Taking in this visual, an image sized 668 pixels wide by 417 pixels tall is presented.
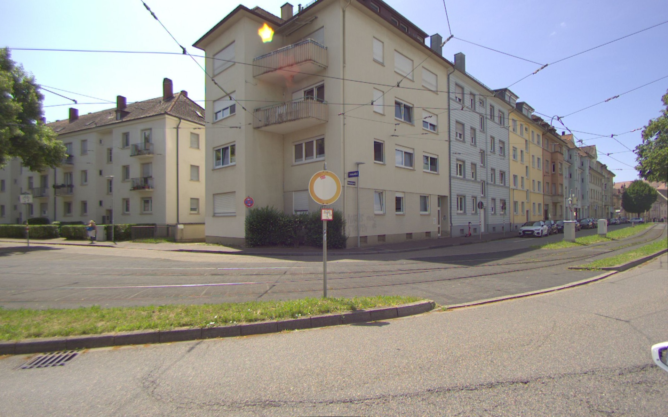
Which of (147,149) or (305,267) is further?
(147,149)

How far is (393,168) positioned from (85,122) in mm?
32764

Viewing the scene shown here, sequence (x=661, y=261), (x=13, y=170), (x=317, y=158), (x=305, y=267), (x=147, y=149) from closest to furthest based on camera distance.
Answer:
1. (x=305, y=267)
2. (x=661, y=261)
3. (x=317, y=158)
4. (x=147, y=149)
5. (x=13, y=170)

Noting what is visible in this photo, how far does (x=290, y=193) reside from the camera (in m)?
21.6

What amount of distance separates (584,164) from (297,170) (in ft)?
239

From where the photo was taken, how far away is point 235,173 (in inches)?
815

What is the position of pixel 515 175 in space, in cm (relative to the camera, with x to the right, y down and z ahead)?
(2112, -403, 4055)

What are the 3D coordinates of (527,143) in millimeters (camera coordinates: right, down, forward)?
(24689, -8420, 44374)

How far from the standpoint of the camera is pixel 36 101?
72.3 ft

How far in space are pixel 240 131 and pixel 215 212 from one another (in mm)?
5674

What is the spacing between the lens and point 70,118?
1575 inches

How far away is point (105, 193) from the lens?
33.2m

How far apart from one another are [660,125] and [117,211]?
58.9m

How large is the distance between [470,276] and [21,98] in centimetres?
2771

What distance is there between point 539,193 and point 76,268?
5263cm

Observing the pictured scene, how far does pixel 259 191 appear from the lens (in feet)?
68.8

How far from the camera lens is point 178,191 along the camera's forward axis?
30.2 m

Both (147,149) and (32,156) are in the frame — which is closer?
(32,156)

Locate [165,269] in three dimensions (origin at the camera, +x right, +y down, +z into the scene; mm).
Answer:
(-5290, 1745, 10565)

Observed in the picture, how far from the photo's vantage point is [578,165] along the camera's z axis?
229 ft

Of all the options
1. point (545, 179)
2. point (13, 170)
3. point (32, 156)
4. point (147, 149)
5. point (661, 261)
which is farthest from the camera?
point (545, 179)

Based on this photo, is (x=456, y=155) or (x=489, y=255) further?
(x=456, y=155)

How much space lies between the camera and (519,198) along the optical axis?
4230cm
